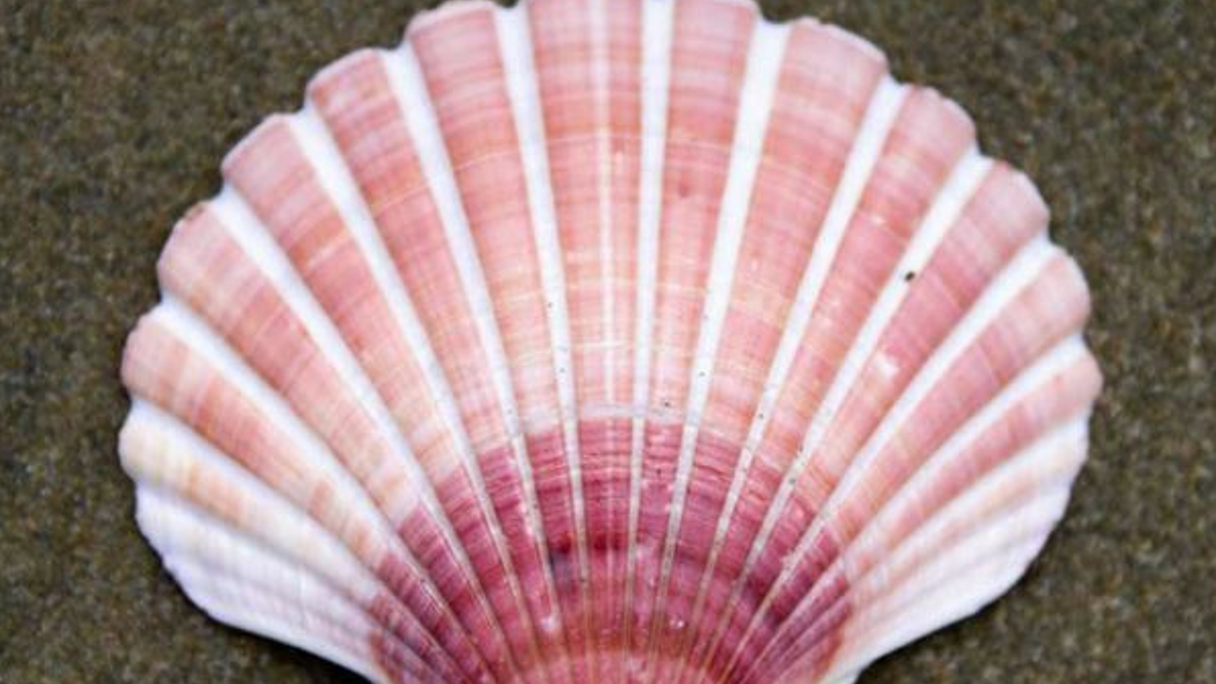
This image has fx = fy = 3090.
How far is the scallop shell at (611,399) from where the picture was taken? 341mm
